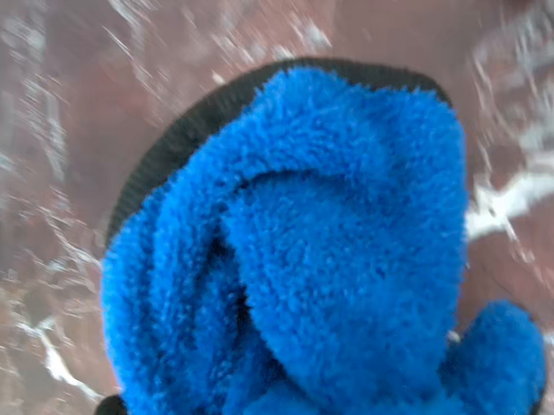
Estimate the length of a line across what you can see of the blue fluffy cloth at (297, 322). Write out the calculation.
Actual size ≈ 8.1 cm
Opposite edges: (106, 322), (530, 322)
Apparent size = 530 - 106 = 424 px
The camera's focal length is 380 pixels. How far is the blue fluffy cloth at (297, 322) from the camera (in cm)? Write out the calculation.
Distance = focal length · actual size / apparent size = 380 · 8.1 / 424 = 7.3 cm
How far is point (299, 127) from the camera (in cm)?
6.8
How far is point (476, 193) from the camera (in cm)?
18.1
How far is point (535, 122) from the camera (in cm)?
16.9
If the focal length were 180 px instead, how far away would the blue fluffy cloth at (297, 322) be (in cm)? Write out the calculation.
Distance = focal length · actual size / apparent size = 180 · 8.1 / 424 = 3.4 cm
